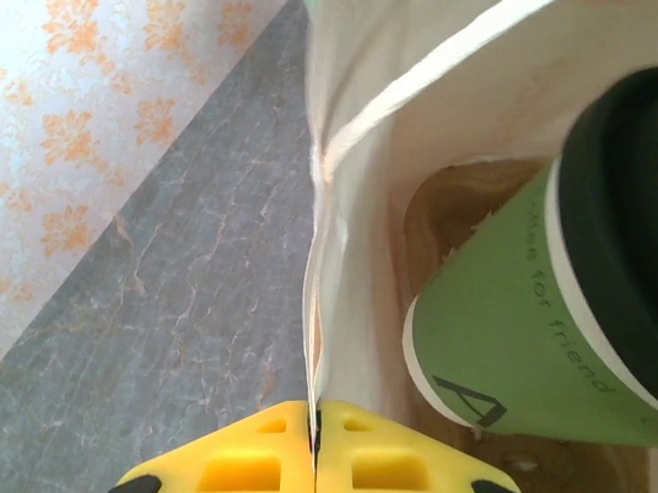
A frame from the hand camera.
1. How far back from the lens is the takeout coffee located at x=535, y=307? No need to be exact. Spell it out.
Ten centimetres
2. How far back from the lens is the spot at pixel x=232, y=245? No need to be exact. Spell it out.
Forty-five centimetres
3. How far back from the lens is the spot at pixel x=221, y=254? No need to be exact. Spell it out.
Forty-five centimetres
